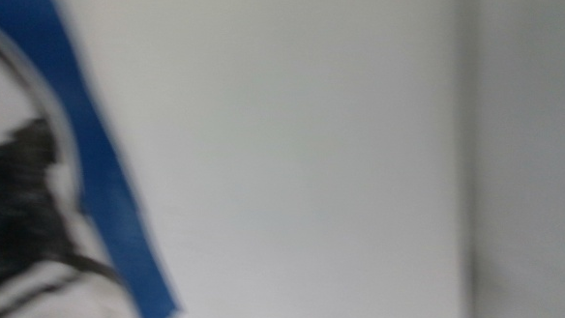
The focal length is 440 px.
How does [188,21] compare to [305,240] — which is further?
[305,240]

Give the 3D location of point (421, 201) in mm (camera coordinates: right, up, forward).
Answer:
(88, -27, 277)

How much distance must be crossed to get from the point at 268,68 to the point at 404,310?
8.18 inches

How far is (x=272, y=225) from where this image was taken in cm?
24.4

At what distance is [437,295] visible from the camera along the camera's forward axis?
1.048 ft

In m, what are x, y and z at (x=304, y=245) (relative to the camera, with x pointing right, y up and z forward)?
(0.013, -0.051, 0.258)

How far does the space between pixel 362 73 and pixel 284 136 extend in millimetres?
52

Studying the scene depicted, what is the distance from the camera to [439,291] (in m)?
0.319

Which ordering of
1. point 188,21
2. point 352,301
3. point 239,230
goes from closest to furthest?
point 188,21 → point 239,230 → point 352,301

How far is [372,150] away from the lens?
0.248 m

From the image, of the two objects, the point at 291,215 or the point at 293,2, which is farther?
the point at 291,215

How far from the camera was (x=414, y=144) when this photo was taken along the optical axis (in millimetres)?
257

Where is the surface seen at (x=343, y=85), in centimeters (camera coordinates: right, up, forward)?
(3.2, 3.8, 22.6)

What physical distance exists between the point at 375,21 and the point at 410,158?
0.280 feet

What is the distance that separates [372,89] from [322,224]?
8.3 cm

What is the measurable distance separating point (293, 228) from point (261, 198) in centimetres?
3.0

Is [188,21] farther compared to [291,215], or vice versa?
[291,215]

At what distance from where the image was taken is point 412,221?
0.281 meters

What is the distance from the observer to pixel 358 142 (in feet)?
0.796

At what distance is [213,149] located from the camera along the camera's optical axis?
214 millimetres

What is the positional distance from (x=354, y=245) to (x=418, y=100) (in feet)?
0.314

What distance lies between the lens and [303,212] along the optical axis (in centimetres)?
24.8

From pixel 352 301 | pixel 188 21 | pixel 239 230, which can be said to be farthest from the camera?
pixel 352 301
